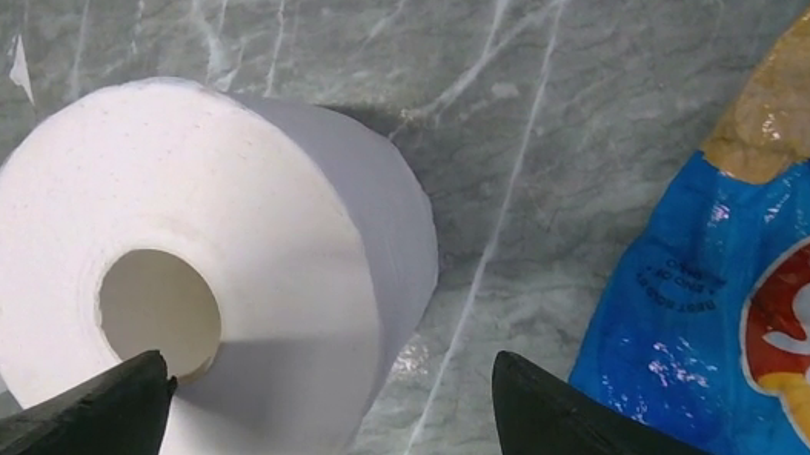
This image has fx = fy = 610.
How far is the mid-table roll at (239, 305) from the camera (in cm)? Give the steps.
Real size ≈ 10.9 cm
Edges: (0, 171), (380, 385)
Size in pixels = √((380 - 0)² + (385 - 171)²) = 436 px
Distance from the camera = focal length · real size / size in pixels = 610 · 10.9 / 436 = 15.2 cm
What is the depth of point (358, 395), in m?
0.14
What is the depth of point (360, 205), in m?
0.14
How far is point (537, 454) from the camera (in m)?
0.11
